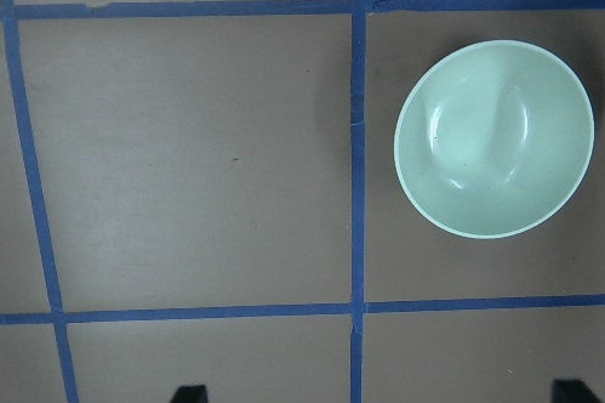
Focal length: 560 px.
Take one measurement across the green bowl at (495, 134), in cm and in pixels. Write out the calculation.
Physical size ≈ 13.5 cm
Edge pixels: (421, 212), (566, 66)
Size in pixels = √((566 - 421)² + (212 - 66)²) = 206 px
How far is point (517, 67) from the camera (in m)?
0.391
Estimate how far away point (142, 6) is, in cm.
39.5
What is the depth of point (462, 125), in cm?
42.6
